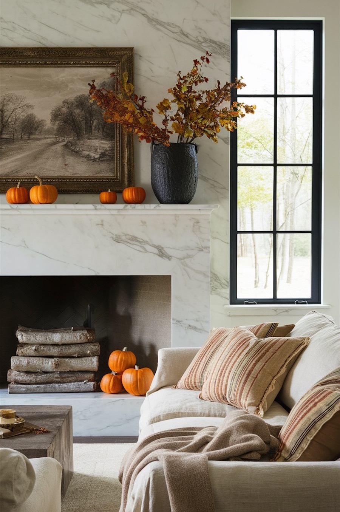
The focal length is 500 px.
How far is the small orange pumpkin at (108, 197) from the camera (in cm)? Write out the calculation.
Opposite edges: (99, 197), (117, 197)
Physical span ≈ 12.0 cm
Span in the image = 117 - 99 = 18 px
Distance = focal length × physical span / span in the image = 500 × 12.0 / 18 = 333.3 cm
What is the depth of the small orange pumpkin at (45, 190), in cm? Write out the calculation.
Opposite edges: (29, 191), (57, 191)
Physical span ≈ 18.9 cm
Span in the image = 57 - 29 = 28 px
Distance = focal length × physical span / span in the image = 500 × 18.9 / 28 = 337.5 cm
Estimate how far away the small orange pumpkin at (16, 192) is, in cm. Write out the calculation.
Opposite edges: (5, 194), (28, 194)
Physical span ≈ 15.3 cm
Span in the image = 28 - 5 = 23 px
Distance = focal length × physical span / span in the image = 500 × 15.3 / 23 = 332.6 cm
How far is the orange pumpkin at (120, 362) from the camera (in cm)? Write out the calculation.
Opposite edges: (108, 367), (133, 353)
Physical span ≈ 19.9 cm
Span in the image = √((133 - 108)² + (367 - 353)²) = 29 px
Distance = focal length × physical span / span in the image = 500 × 19.9 / 29 = 343.1 cm
